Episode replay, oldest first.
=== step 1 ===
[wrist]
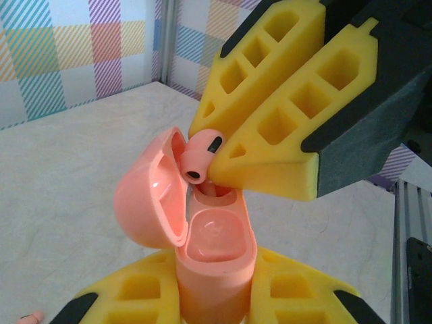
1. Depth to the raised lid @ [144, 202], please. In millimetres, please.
55 mm
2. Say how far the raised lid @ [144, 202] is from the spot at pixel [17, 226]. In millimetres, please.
394 mm
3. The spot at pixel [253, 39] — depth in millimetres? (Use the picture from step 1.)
94 mm
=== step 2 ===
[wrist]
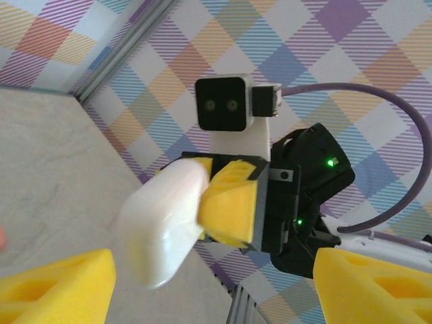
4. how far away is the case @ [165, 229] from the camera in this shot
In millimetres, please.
98 mm
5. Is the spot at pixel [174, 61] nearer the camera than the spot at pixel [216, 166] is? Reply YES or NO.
NO
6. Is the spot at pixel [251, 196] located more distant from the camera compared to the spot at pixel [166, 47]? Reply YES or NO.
NO
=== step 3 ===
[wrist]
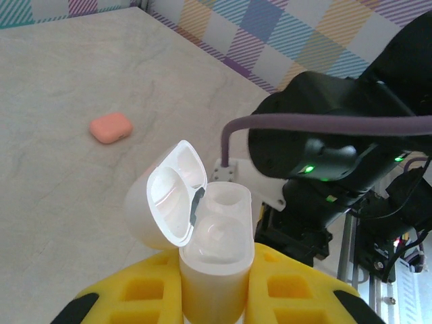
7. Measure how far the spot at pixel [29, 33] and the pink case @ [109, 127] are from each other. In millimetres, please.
289 mm
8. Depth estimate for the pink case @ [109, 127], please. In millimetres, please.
391 mm
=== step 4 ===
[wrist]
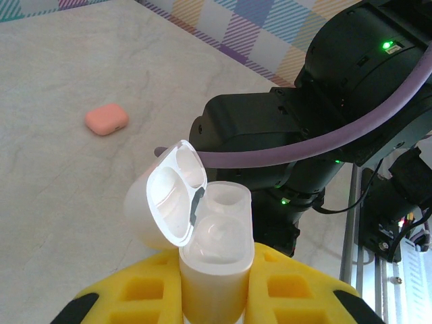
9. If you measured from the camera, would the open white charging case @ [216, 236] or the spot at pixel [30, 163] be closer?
the open white charging case @ [216, 236]
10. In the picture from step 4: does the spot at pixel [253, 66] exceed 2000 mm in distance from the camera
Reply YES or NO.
NO
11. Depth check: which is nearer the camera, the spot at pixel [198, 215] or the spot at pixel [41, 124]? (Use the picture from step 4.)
the spot at pixel [198, 215]
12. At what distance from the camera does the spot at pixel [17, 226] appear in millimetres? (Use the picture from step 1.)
352 mm
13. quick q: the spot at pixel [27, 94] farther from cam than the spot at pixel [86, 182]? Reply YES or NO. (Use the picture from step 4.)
YES
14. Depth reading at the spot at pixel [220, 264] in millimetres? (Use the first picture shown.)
62 mm
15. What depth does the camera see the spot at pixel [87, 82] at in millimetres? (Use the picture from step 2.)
772 mm
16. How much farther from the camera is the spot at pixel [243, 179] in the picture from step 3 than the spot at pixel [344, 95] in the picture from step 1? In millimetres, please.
189 mm
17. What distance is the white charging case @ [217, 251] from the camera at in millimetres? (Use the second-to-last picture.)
73 mm
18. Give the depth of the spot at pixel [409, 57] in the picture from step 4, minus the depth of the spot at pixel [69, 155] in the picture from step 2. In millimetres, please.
-441 mm
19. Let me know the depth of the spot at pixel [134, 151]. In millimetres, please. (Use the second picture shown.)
805 mm
